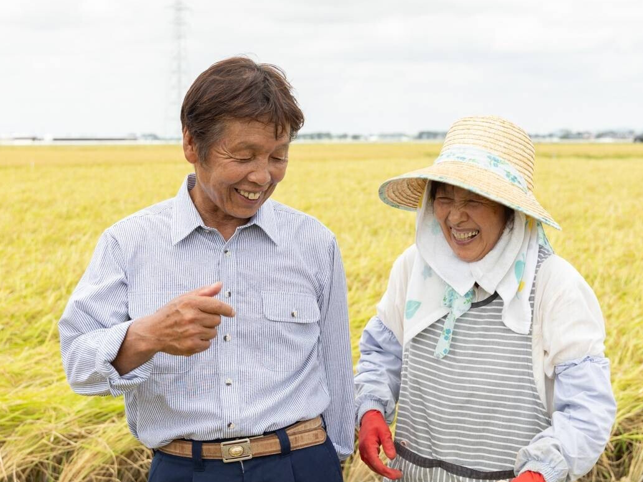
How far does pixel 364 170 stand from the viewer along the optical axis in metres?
20.4

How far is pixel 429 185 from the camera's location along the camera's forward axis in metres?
1.91

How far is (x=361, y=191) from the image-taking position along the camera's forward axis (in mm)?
13878

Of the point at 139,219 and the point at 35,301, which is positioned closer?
the point at 139,219

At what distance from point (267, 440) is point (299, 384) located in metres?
0.15

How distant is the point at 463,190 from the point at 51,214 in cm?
889

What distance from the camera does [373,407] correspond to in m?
1.95

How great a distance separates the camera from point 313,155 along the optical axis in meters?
36.5

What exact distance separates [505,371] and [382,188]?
580 millimetres

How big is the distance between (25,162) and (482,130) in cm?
2441

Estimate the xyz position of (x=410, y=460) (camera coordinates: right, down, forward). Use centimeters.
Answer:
(22, 55, 192)

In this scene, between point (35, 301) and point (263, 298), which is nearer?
point (263, 298)

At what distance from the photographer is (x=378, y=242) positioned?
722 centimetres

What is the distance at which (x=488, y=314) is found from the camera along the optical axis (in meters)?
1.79

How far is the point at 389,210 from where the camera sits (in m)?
10.6

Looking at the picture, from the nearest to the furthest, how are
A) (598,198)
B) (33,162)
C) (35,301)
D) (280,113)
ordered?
(280,113) → (35,301) → (598,198) → (33,162)

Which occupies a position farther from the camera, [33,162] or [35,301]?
[33,162]

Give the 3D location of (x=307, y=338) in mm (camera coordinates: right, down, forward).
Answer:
(-33, 236, 1863)

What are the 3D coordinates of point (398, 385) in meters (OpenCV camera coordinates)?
(0.21, 0.39, 2.07)

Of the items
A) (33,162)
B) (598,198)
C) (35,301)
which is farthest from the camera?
(33,162)

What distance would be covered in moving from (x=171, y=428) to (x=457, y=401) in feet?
2.21

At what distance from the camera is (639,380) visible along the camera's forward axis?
129 inches

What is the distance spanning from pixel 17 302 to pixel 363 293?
200cm
